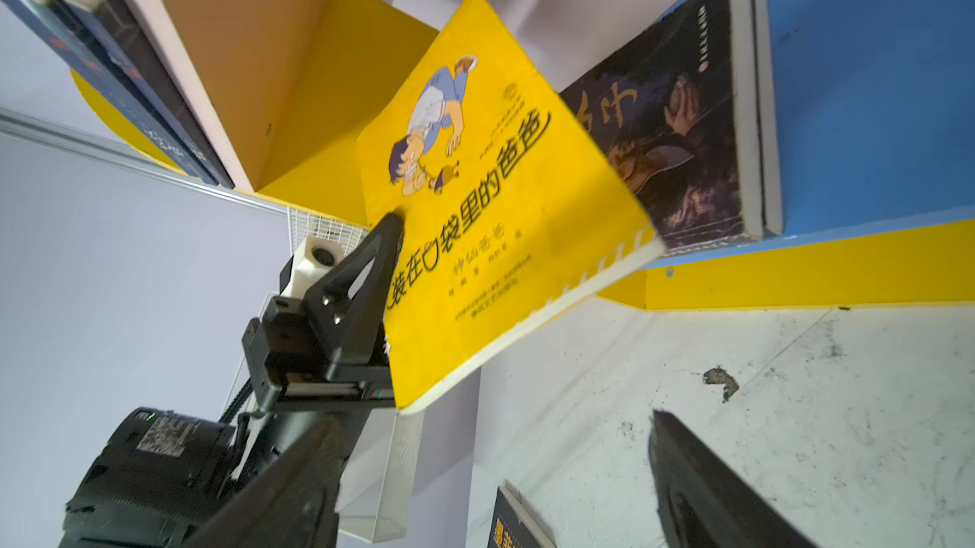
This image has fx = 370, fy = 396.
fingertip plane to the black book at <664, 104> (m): 0.17
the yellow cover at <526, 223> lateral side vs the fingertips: right
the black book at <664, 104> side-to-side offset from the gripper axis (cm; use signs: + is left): -11
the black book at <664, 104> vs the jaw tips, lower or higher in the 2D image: higher
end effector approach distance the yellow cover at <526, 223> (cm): 8
